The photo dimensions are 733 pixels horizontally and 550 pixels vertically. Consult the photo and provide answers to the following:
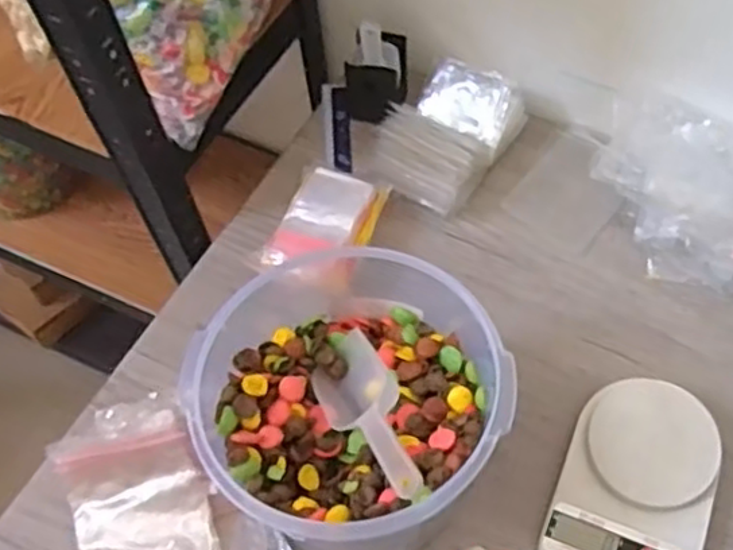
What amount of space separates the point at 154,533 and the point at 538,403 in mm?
343

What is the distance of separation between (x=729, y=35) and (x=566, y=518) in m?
0.453

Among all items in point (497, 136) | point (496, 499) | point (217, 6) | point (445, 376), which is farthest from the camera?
point (497, 136)

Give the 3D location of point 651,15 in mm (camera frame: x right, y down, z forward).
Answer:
(264, -242, 730)

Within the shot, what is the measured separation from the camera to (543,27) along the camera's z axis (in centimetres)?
82.4

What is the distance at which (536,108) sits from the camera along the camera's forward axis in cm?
86.3

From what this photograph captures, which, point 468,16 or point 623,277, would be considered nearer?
point 623,277

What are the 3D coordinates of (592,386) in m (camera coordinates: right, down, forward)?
(0.210, 0.103, 0.727)

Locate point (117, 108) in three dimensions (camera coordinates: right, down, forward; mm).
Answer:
(-204, -138, 718)

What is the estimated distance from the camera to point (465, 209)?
82.9 cm

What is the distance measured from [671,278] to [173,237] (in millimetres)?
502

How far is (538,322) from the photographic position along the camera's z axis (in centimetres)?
76.3

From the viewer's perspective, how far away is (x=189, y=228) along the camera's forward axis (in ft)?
2.872

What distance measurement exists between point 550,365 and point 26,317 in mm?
1036

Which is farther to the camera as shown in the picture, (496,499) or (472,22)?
(472,22)

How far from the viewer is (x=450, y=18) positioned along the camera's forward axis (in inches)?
34.22

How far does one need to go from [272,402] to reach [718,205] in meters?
0.465

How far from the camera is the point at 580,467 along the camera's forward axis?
658mm

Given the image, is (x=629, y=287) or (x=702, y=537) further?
(x=629, y=287)

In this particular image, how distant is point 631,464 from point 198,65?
1.695 ft

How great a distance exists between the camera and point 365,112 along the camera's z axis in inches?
35.47

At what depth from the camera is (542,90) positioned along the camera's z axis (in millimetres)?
880

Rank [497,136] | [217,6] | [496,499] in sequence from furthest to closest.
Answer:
[497,136]
[217,6]
[496,499]
